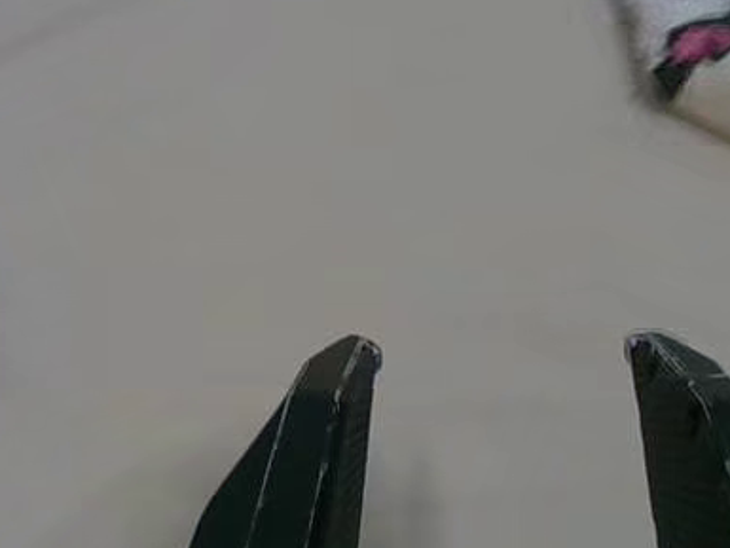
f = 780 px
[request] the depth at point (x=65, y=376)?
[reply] About 416 mm.
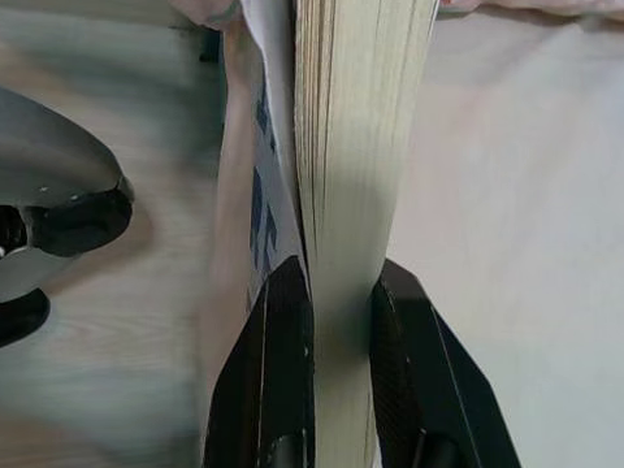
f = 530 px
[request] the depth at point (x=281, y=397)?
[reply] About 71 mm.
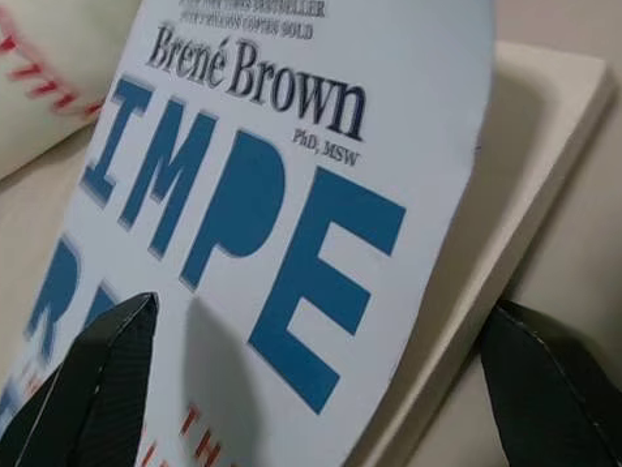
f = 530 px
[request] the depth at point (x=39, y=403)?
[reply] About 71 mm.
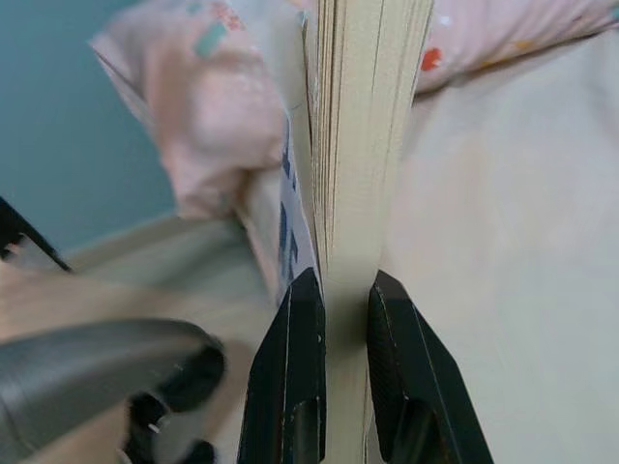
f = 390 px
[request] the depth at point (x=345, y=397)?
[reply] About 103 mm.
